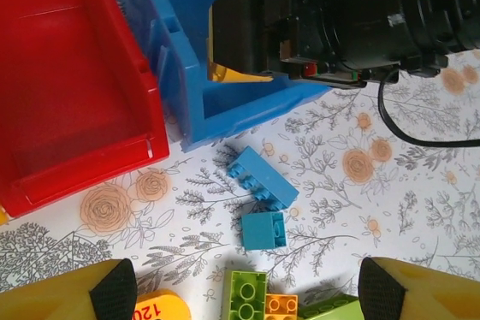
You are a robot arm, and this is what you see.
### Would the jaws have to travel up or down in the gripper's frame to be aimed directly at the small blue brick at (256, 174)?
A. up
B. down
B

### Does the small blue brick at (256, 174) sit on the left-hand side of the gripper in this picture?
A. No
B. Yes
A

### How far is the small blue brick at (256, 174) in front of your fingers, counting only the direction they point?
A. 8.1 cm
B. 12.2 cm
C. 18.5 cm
C

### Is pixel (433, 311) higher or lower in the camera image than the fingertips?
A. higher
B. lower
B

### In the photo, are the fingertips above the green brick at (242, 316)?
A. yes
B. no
A

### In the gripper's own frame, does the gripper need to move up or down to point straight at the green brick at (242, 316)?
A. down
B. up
A

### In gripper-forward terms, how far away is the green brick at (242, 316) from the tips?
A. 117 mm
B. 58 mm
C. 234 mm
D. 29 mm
A

